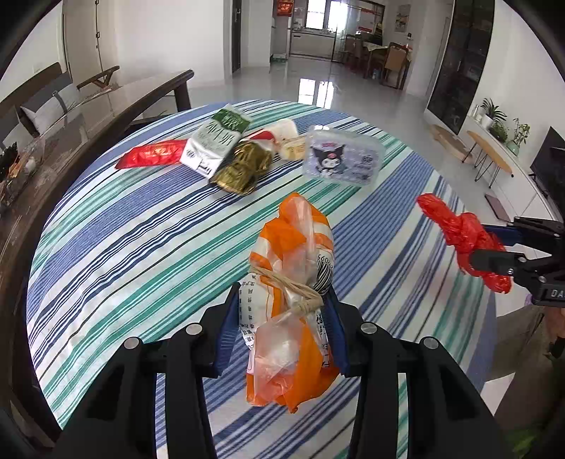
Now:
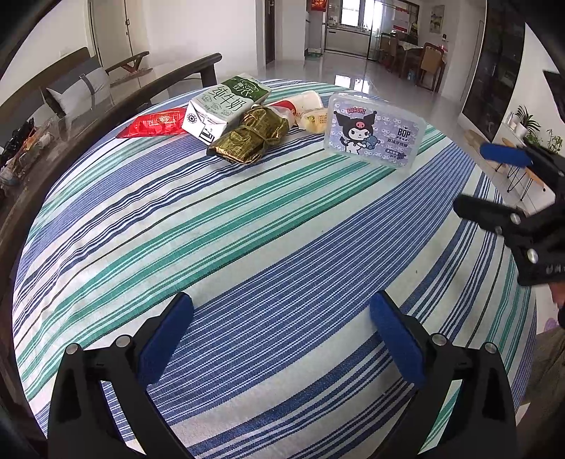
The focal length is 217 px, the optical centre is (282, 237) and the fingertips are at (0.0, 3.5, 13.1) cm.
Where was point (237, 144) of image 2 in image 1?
[234, 178]
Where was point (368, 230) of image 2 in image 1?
[341, 242]
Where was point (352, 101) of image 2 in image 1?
[326, 137]
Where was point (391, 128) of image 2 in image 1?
[356, 157]
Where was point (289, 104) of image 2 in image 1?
[270, 134]
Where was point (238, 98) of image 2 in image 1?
[227, 132]
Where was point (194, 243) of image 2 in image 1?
[213, 262]
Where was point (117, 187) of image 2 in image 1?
[126, 217]
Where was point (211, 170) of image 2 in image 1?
[213, 200]
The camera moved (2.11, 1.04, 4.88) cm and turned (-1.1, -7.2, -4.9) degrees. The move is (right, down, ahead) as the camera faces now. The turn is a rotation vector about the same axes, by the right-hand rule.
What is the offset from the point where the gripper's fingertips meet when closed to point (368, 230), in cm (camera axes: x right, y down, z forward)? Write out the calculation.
Same point in image 1: (341, 242)
Lens distortion: small
With the camera's turn undone = (341, 242) rotated by (1.1, 7.2, 4.9) degrees = (371, 244)
Parallax in y = 244 − 230 = 14 px
Pixels from centre = 244 − 237 = 7 px
Depth = (focal length × move down − pixels from centre × move ahead) / parallax = (217 × 1.04 − 7 × 4.88) / 14 = (225.68 − 34.16) / 14 = 191.52 / 14 = 13.7 cm
Right of the camera ≈ 5.8 cm
Down from the camera ≈ -0.4 cm
From the fingertips = (right, down, depth) − fingertips = (5.8, -0.4, 13.7) − (0.0, 3.5, 13.1) = (5.8, -3.9, 0.6) cm
Between the fingers? no
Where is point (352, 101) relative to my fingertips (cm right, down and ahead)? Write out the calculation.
Same point in image 1: (326, 137)
Lens distortion: too large to triangulate
Depth by eye ≈ 14.4 cm
Right of the camera ≈ 5.7 cm
Down from the camera ≈ -10.9 cm
From the fingertips = (right, down, depth) − fingertips = (5.7, -10.9, 14.4) − (0.0, 3.5, 13.1) = (5.7, -14.4, 1.3) cm
Between the fingers? no
